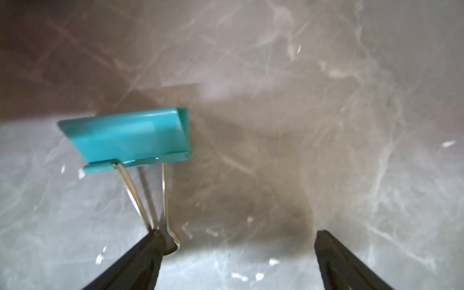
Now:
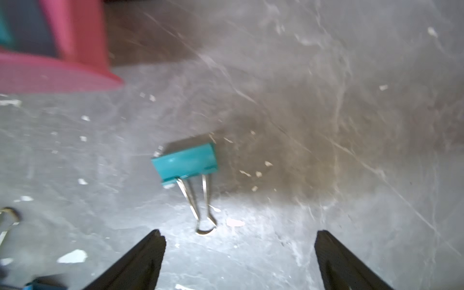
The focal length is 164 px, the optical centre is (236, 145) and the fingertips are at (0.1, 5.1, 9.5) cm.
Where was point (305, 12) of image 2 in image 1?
[337, 21]
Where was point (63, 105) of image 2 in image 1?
out of view
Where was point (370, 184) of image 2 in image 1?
[416, 276]
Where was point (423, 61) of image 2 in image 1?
out of view
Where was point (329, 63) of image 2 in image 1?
[371, 108]
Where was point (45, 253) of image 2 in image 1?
out of view
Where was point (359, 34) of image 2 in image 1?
[421, 59]
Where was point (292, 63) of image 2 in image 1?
[312, 109]
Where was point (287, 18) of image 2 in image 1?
[306, 32]
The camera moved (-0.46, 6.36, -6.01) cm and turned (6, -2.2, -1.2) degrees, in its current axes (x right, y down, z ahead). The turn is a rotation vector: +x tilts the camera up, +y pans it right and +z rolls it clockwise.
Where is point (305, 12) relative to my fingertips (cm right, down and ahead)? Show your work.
Match in image 1: (337, 21)
Lens distortion: small
Corrected for the turn = (337, 21) rotated by (-6, 2.2, 1.2) degrees = (341, 46)
Disparity in x = 341 - 305 = 36 px
Pixels from centre = 341 - 236 = 105 px
Depth = (focal length · move right - pixels from centre · move ahead) / disparity = (164 · (-0.46) - 105 · (-6.01)) / 36 = (-75.44 - (-631.05)) / 36 = 555.61 / 36 = 15.4 cm
Right of the camera ≈ 6.5 cm
Down from the camera ≈ -11.7 cm
Offset = (right, down, depth) - fingertips = (6.5, -11.7, 15.4) - (0.1, 5.1, 9.5) = (6.4, -16.8, 5.9) cm
Between the fingers? no
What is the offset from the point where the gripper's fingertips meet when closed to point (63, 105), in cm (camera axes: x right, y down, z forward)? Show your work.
Match in image 1: out of view, so can't triangulate
Depth ≈ 15.1 cm
Right of the camera ≈ -16.1 cm
Down from the camera ≈ -3.4 cm
Offset = (right, down, depth) - fingertips = (-16.1, -3.4, 15.1) - (0.1, 5.1, 9.5) = (-16.2, -8.5, 5.6) cm
Between the fingers? no
